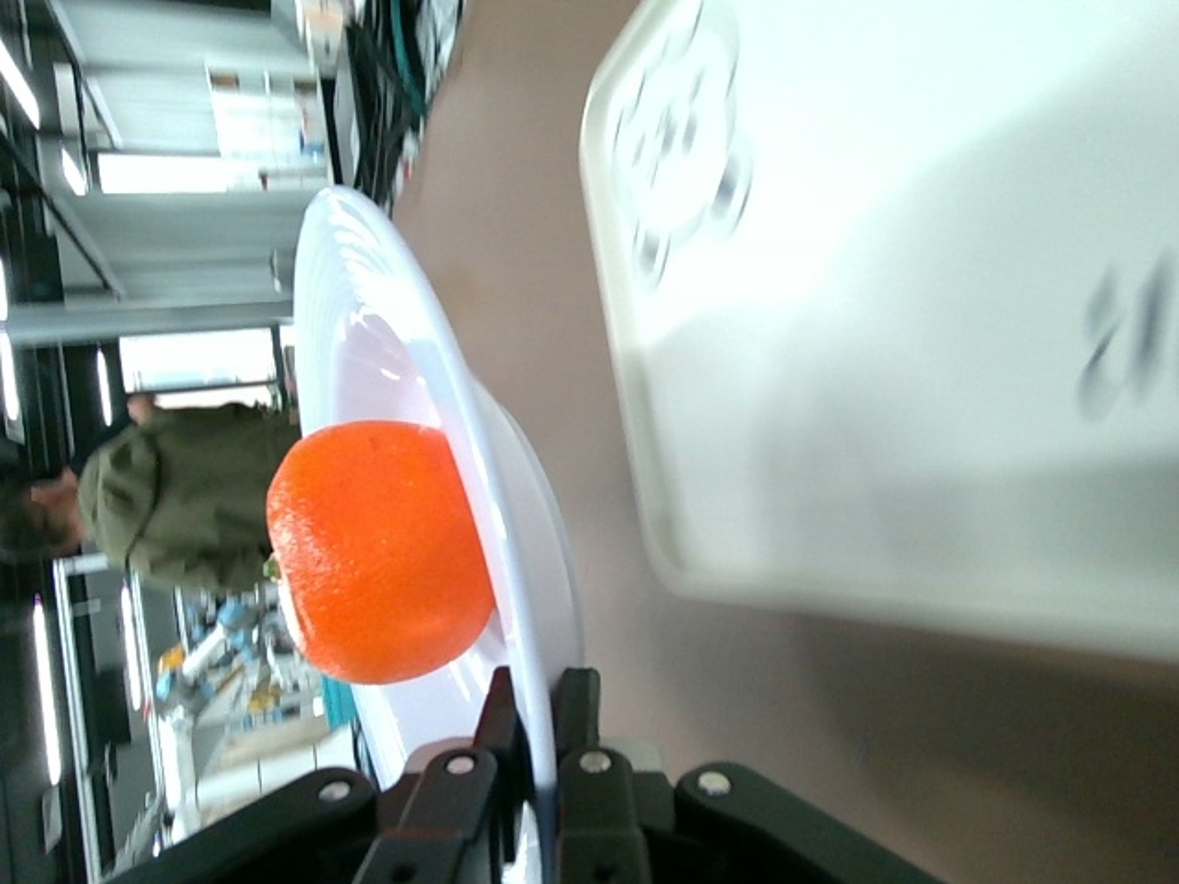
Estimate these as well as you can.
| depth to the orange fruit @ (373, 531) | 0.16 m |
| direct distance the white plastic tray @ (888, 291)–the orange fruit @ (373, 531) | 0.17 m |
